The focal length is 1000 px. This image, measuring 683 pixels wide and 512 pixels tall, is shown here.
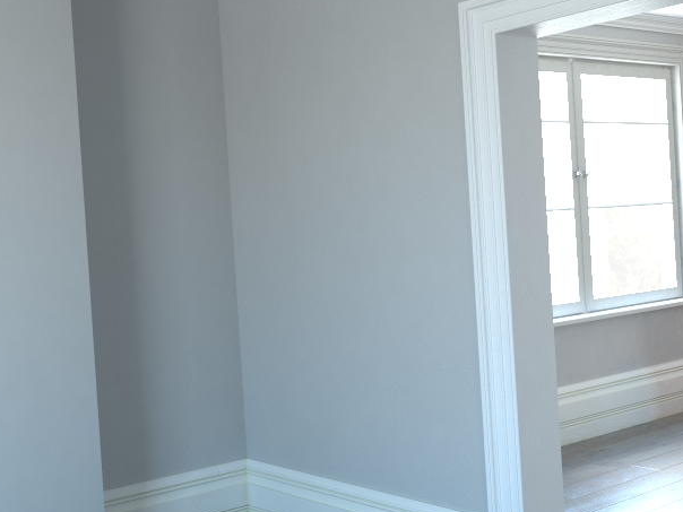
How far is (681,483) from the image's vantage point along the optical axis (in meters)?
5.37

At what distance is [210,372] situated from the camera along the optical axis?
4.68 m

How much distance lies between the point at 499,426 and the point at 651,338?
3801mm

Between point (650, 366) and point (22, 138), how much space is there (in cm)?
479

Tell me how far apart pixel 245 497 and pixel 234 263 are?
111 cm

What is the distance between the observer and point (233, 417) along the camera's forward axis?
476 cm

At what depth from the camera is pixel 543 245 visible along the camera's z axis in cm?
365

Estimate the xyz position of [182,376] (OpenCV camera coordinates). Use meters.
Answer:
(-0.73, 0.56, 4.58)

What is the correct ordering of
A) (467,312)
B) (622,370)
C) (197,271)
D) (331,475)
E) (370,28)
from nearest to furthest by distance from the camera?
(467,312) < (370,28) < (331,475) < (197,271) < (622,370)

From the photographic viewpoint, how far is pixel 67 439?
3897 millimetres

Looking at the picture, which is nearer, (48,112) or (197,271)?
(48,112)

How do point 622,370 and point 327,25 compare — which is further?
point 622,370

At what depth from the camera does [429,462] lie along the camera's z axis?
3.89 metres

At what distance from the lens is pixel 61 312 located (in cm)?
389

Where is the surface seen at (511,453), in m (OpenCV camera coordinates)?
(0.59, 0.69, 3.57)

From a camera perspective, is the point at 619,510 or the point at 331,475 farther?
the point at 619,510

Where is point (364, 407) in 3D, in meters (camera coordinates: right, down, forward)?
(0.09, 0.62, 4.15)

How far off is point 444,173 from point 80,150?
1.60m

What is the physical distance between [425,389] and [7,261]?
5.49 feet

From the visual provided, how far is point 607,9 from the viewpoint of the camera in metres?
3.23

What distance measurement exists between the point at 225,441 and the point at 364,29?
6.65ft

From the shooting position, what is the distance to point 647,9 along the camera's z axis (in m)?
3.28

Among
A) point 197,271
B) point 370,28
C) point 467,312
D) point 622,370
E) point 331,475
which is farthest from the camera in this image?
point 622,370
